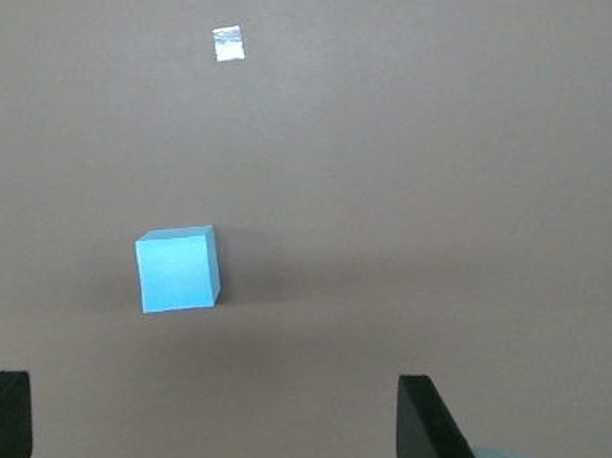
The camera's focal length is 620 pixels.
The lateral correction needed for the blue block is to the left.
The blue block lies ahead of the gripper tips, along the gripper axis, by 0.346 m.
